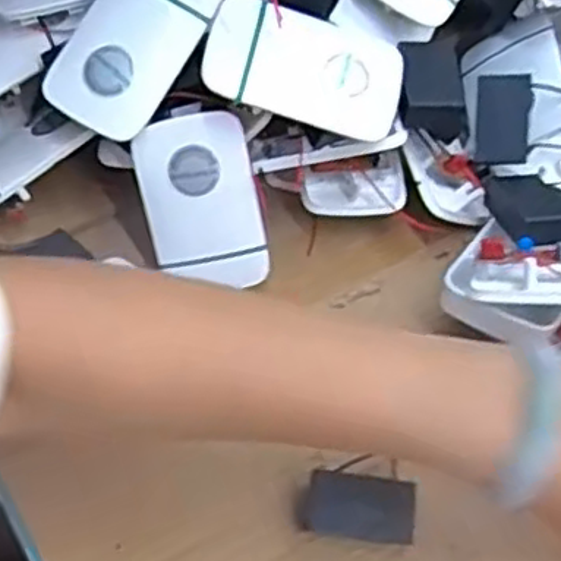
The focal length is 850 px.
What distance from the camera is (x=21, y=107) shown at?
19.15 inches

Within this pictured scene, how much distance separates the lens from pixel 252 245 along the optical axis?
0.458m

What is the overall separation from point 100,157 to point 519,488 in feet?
0.923

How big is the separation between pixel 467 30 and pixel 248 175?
185 mm

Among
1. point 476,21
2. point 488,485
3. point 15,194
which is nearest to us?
point 488,485

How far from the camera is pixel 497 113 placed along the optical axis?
1.603 feet

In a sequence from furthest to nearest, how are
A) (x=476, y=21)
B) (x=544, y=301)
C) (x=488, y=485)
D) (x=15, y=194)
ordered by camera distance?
(x=476, y=21), (x=15, y=194), (x=544, y=301), (x=488, y=485)

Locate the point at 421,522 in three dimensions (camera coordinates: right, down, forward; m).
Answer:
(0.066, 0.115, 0.410)

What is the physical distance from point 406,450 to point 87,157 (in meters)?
0.253

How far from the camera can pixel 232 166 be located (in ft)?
1.441

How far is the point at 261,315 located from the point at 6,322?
9.2 centimetres

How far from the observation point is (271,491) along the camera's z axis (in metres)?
0.412

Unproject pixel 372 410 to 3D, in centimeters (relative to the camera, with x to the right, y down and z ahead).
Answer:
(3.2, 4.6, 30.5)

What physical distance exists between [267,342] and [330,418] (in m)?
0.035

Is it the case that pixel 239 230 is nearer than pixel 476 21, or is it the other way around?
pixel 239 230

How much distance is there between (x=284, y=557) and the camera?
0.396m

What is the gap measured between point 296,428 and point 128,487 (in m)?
0.131

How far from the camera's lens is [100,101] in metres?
0.426

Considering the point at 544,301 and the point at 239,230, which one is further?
the point at 239,230

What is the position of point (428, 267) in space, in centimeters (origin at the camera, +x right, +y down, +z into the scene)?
(8.3, -0.7, 49.2)

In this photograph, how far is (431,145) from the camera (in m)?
0.480

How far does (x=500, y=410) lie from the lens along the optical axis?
1.006 ft
